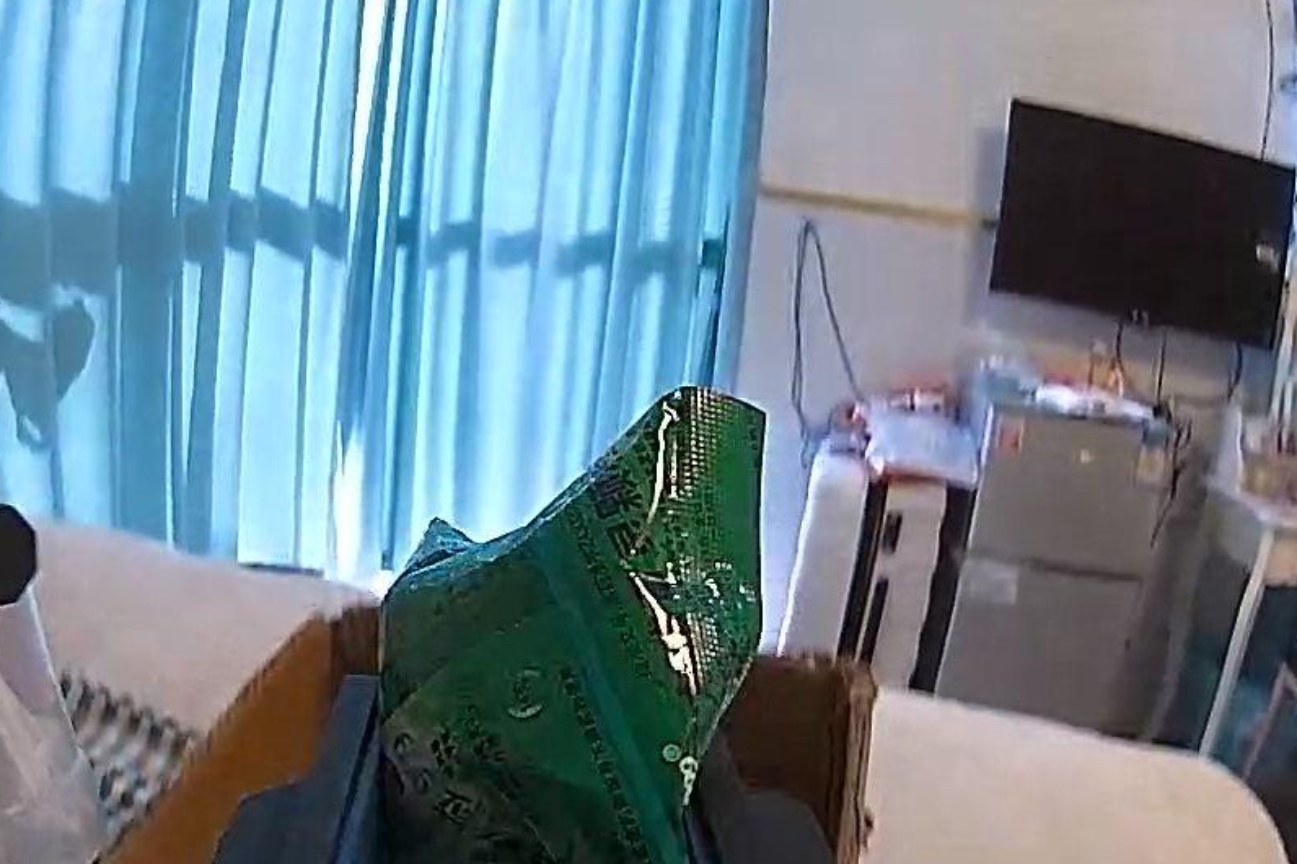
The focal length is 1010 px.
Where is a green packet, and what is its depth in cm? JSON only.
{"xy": [566, 661], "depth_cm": 9.3}
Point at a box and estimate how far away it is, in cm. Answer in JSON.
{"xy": [791, 734], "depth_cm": 41.2}
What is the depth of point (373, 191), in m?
2.288
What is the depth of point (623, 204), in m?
2.246
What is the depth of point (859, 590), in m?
1.780
